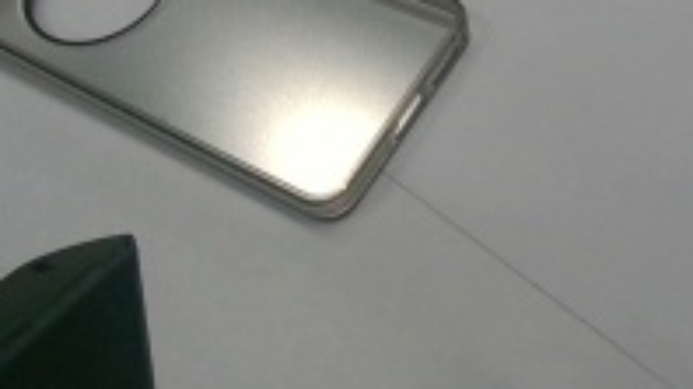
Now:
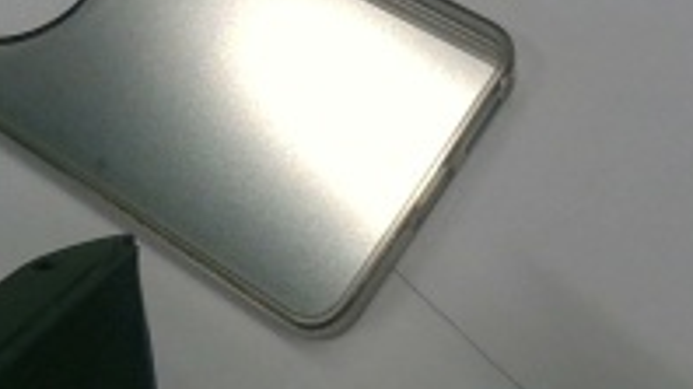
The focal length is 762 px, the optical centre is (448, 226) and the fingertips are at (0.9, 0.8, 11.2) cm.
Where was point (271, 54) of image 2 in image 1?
[286, 35]
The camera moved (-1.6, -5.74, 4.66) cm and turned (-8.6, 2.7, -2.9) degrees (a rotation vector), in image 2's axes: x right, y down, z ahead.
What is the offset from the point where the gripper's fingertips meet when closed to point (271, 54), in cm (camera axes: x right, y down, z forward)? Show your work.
Same point in image 1: (286, 35)
Lens distortion: small
With the camera's turn undone = (286, 35) rotated by (8.6, -2.7, 2.9) degrees = (252, -105)
Parallax in y = -105 - 54 = -159 px
Pixels from centre = -105 - 226 = -331 px
Depth = (focal length × move down - pixels from centre × move ahead) / parallax = (762 × (-5.74) - (-331) × 4.66) / (-159) = (-4373.88 - (-1542.46)) / (-159) = -2831.42 / (-159) = 17.8 cm
Right of the camera = (x - centre x) × depth / focal length = (271 - 448) × 17.8 / 762 = -4.1 cm
Down from the camera = (y - centre y) × depth / focal length = (54 - 226) × 17.8 / 762 = -4.0 cm
Offset = (right, down, depth) - fingertips = (-4.1, -4.0, 17.8) - (0.9, 0.8, 11.2) = (-5.0, -4.8, 6.6) cm
Between the fingers? no
